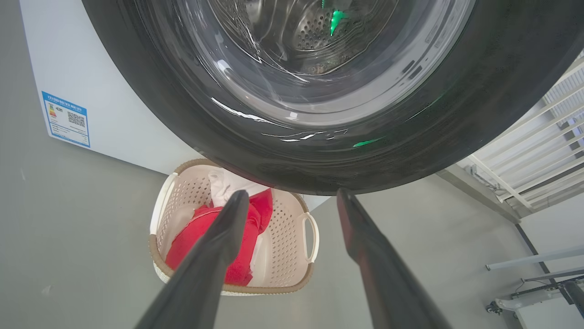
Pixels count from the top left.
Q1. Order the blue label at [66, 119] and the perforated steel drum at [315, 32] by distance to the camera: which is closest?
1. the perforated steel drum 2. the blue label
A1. 1.

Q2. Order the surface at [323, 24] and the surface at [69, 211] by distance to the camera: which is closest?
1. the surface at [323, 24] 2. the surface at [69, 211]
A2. 1.

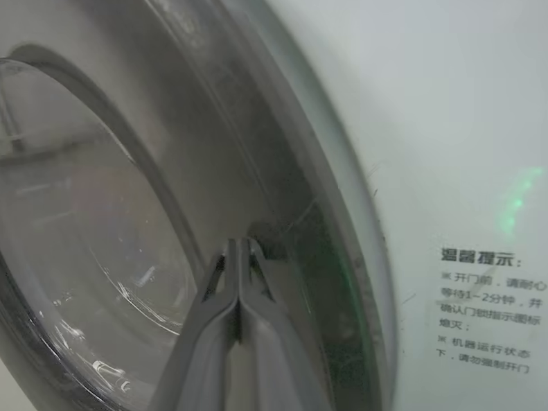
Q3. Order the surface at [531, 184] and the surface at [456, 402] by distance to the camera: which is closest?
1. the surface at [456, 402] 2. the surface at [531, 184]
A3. 2.

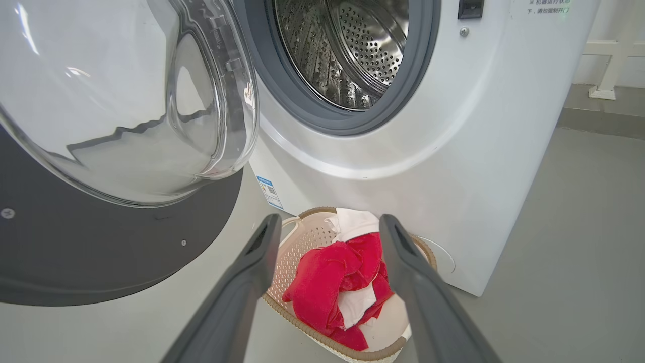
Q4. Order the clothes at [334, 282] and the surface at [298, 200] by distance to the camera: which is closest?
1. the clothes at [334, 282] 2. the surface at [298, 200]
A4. 1.

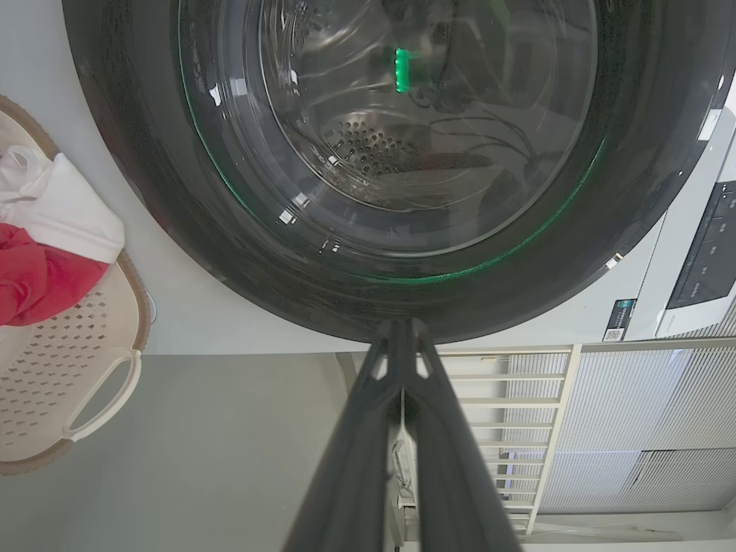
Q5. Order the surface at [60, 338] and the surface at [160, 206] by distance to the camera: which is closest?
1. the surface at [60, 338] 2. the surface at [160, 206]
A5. 2.

